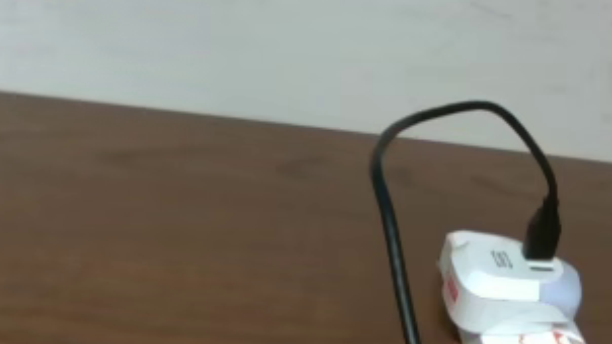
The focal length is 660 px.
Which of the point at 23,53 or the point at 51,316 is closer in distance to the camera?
the point at 51,316

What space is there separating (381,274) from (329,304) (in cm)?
5.0

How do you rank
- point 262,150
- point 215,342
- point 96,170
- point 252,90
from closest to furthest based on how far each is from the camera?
1. point 215,342
2. point 96,170
3. point 262,150
4. point 252,90

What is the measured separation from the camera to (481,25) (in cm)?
57.5

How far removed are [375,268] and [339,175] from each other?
0.132 meters

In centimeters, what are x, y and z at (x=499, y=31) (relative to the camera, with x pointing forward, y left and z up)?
(57.7, -16.9, 12.2)

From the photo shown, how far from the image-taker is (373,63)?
591 millimetres

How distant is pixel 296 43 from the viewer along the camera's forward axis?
1.914ft

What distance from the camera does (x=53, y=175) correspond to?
49.1cm

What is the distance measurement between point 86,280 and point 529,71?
41.9cm

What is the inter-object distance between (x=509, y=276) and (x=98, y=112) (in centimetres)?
40.8

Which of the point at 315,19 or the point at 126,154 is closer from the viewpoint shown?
the point at 126,154

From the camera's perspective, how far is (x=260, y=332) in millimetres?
355

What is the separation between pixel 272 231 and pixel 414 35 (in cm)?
23.7

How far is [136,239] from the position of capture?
42.4cm

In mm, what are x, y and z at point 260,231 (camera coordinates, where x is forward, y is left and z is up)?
(447, 30, -41)

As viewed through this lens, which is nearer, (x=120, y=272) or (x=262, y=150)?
(x=120, y=272)

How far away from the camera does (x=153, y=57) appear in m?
0.589

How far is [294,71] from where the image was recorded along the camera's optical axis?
1.950 ft

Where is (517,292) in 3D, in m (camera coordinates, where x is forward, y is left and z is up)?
(0.335, -0.111, -0.063)

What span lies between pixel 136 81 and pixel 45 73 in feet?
0.259

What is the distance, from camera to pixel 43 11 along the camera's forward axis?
573 mm

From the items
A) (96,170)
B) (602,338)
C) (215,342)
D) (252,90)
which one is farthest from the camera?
(252,90)
